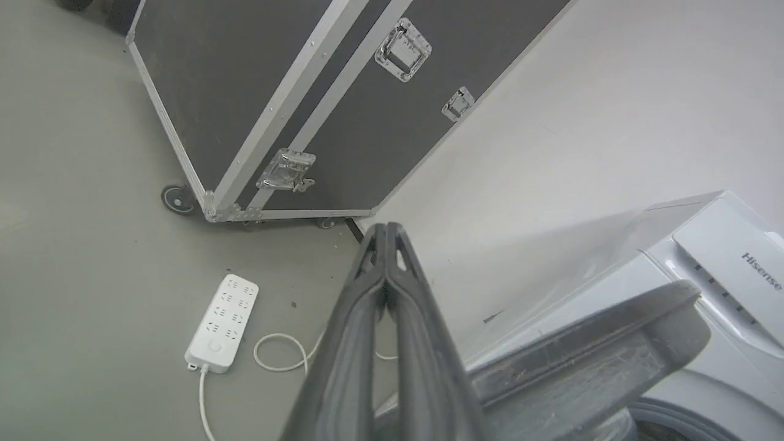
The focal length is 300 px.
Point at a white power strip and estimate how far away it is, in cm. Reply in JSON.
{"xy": [221, 324], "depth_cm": 70.2}
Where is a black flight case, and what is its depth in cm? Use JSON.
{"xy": [294, 91], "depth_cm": 66.6}
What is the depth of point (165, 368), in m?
0.59
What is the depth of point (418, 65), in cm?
84.4
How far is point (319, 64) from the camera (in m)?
0.65
